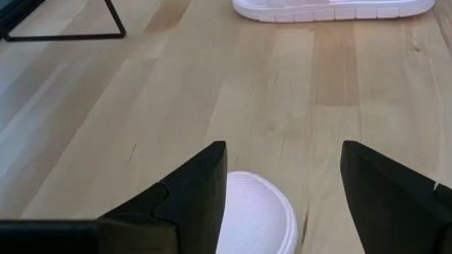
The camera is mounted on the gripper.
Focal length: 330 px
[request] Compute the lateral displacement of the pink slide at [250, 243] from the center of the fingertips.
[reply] Left by 0.9 centimetres.
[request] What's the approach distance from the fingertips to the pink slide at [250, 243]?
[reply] 7.0 centimetres.
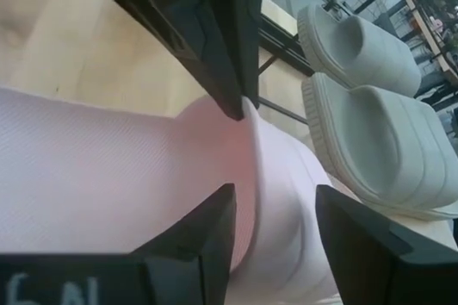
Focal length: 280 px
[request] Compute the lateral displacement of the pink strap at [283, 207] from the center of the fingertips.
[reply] Right by 0.5 centimetres.
